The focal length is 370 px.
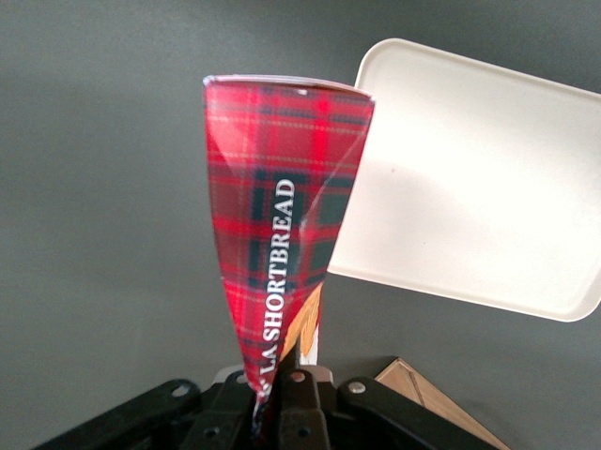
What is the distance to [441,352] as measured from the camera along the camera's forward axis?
0.498 meters

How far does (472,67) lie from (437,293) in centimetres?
26.7

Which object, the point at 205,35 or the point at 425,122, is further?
the point at 425,122

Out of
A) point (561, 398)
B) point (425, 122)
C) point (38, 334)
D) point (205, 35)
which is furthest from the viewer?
point (561, 398)

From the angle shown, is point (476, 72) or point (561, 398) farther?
point (561, 398)

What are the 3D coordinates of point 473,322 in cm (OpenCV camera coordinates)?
(22.7, 12.3, 48.2)

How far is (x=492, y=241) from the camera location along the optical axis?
1.451ft

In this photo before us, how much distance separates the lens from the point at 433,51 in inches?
14.63

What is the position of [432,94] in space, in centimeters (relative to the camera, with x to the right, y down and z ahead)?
(13.7, -14.5, 38.6)

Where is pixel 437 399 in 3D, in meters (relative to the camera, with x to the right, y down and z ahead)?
(0.179, 0.228, 0.485)

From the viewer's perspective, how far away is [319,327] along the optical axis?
0.482 m

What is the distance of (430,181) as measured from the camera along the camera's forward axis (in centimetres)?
41.8

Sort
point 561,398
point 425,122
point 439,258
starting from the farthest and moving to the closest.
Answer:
point 561,398, point 439,258, point 425,122

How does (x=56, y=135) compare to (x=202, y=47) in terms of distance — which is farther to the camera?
(x=56, y=135)

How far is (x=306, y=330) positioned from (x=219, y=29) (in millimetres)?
342

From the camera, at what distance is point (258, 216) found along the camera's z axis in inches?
3.49

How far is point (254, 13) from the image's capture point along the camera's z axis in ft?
1.186

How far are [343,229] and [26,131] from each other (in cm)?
37.0

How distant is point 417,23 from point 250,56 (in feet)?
0.565

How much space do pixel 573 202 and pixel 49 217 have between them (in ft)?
2.040

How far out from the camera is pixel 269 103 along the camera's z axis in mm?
83

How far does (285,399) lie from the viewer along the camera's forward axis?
0.103 metres

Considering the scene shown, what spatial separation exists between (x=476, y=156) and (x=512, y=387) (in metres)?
0.346
